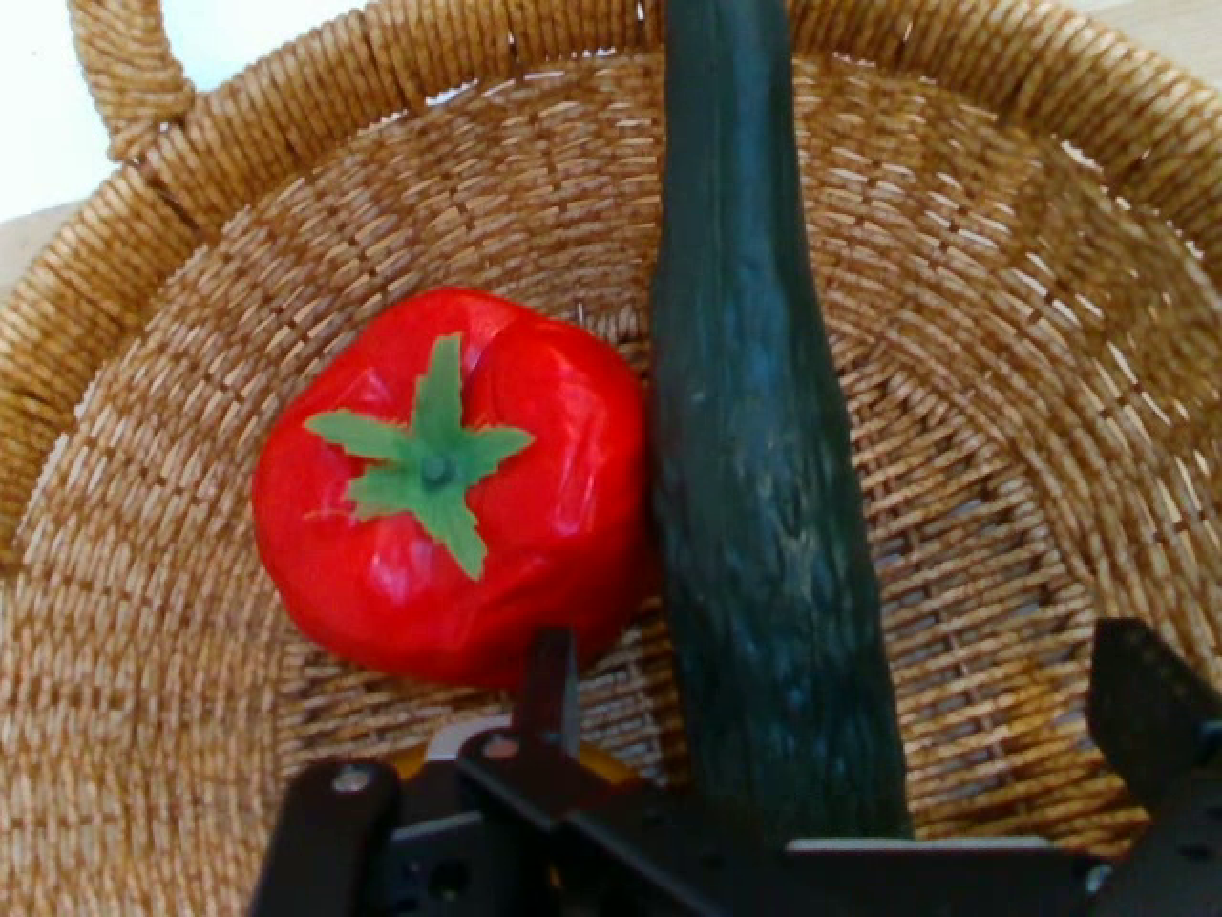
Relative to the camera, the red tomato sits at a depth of 7.6 in.
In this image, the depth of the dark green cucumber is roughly 7.1 in.
